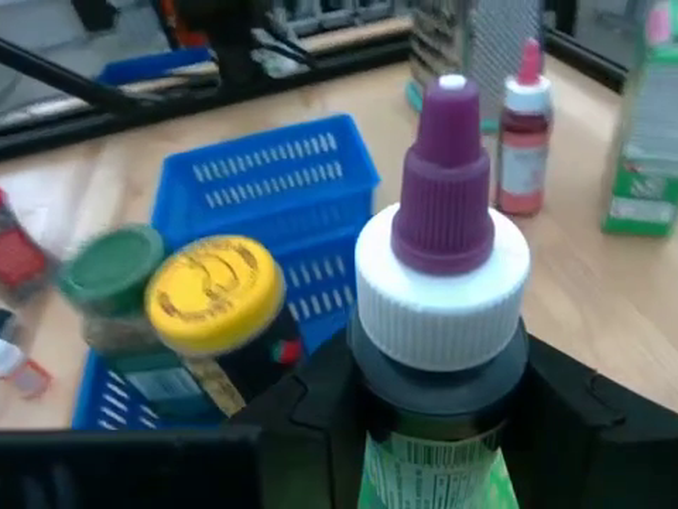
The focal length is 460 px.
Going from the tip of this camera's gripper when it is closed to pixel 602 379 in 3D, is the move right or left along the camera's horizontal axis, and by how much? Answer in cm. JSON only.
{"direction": "right", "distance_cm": 2.1}

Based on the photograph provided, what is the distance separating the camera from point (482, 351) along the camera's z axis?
0.060 meters

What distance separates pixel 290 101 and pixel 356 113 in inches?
3.98

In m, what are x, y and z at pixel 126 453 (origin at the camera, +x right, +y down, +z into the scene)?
(-0.016, 0.015, 0.036)

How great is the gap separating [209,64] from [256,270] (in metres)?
0.607

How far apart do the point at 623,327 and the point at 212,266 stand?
8.69 inches

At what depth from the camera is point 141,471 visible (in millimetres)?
37

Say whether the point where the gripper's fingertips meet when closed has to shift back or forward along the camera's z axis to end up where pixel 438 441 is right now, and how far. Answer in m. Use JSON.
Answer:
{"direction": "back", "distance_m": 0.036}

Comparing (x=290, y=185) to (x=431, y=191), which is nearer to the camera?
(x=431, y=191)

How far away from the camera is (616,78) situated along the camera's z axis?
43.0 centimetres

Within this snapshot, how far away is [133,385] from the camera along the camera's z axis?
0.225m

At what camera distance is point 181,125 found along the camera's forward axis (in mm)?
563

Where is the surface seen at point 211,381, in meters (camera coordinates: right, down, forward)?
(-0.050, 0.050, 0.184)

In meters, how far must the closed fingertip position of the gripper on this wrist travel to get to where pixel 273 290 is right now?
0.077

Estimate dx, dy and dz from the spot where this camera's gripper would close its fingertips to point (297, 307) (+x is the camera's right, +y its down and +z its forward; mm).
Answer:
(-45, 13, 175)

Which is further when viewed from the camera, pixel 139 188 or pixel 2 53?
pixel 2 53

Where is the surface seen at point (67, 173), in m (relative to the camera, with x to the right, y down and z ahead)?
(-0.295, -0.088, 0.524)

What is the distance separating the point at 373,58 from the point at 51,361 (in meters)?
0.476

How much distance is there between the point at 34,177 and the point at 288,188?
1.044ft

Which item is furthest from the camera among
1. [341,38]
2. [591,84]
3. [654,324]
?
[341,38]

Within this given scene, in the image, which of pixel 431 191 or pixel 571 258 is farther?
pixel 571 258

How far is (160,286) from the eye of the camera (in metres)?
0.176

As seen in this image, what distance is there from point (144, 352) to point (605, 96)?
462 millimetres

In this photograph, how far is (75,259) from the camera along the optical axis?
203 mm

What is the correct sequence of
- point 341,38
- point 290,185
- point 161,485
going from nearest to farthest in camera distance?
point 161,485 → point 290,185 → point 341,38

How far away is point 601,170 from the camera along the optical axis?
1.143 ft

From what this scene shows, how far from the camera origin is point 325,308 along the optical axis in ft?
0.946
